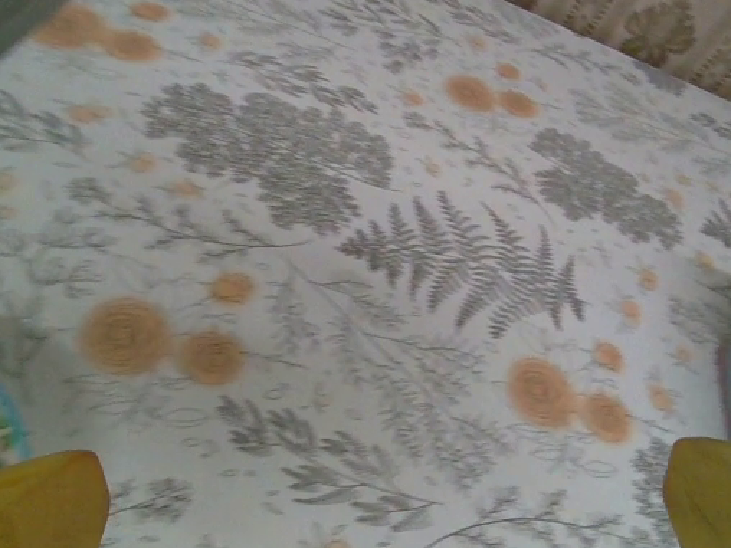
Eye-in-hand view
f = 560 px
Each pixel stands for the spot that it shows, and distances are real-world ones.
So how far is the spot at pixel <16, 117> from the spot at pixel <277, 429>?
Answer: 23 cm
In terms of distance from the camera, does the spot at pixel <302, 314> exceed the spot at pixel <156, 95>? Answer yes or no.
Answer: no
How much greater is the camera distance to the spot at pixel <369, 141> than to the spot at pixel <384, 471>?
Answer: 11 cm
